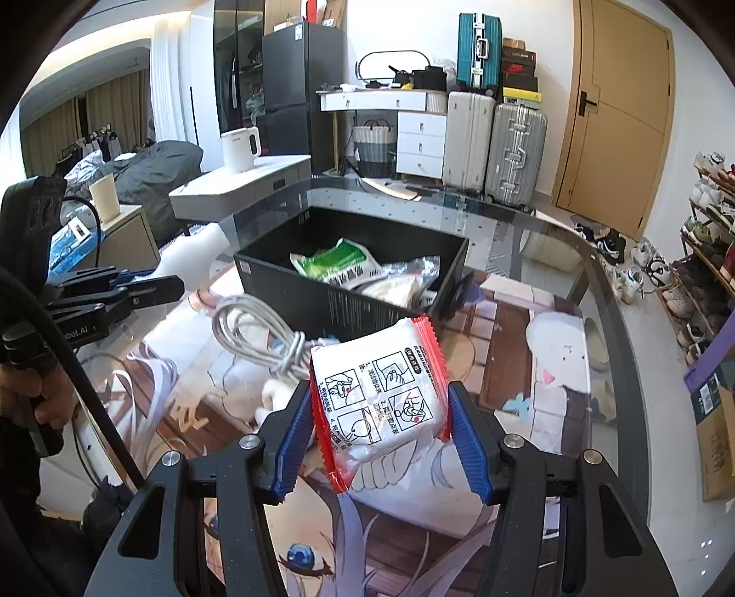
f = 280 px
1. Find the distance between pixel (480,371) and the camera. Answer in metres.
0.23
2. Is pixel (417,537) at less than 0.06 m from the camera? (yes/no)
no
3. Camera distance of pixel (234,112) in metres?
1.98
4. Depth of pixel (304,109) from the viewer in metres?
1.71
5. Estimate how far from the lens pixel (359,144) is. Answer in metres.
1.92
